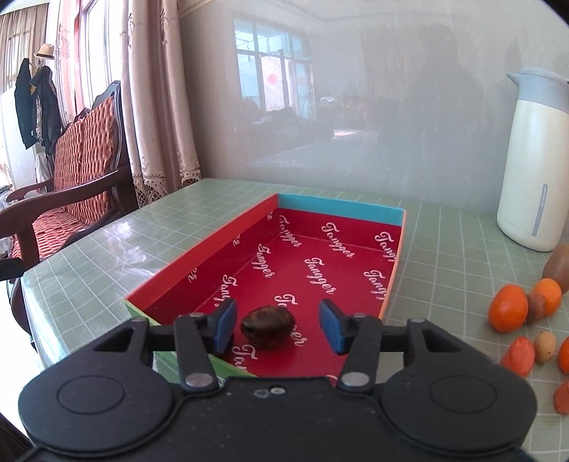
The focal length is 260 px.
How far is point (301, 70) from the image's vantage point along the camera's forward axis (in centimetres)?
46.3

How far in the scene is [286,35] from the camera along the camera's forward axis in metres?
0.438

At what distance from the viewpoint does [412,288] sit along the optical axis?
239 mm

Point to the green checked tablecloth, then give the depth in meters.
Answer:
(107,270), 0.308 meters

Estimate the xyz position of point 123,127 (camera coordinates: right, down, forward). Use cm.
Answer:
(-50.6, -37.2, 70.2)

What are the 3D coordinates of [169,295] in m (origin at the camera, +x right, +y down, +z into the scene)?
(-0.091, 0.046, 0.207)

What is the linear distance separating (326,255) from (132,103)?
25.80 inches

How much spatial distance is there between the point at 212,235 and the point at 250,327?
0.101 m

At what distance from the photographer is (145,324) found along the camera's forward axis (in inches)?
3.16

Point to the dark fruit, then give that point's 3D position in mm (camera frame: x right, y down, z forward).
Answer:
[267, 327], at (-7, 62, 183)

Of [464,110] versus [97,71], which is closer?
[464,110]

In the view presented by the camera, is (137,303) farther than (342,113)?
No

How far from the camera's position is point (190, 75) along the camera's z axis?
617 millimetres

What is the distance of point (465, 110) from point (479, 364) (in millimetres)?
461

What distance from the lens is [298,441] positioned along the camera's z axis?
0.039m

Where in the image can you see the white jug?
[533, 178]

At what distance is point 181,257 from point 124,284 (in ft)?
0.421

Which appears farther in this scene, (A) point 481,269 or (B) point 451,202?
(B) point 451,202

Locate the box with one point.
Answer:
(398, 227)

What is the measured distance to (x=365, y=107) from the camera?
43.2 centimetres

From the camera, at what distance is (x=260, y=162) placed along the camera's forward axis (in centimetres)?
62.1

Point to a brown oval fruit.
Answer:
(559, 267)
